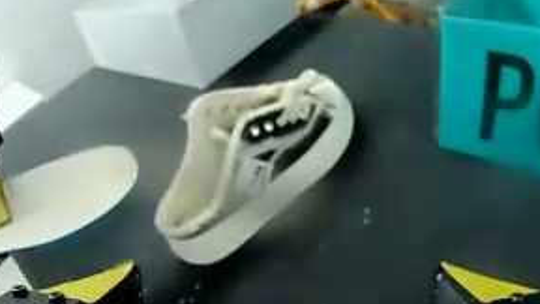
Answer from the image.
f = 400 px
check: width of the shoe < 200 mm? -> yes
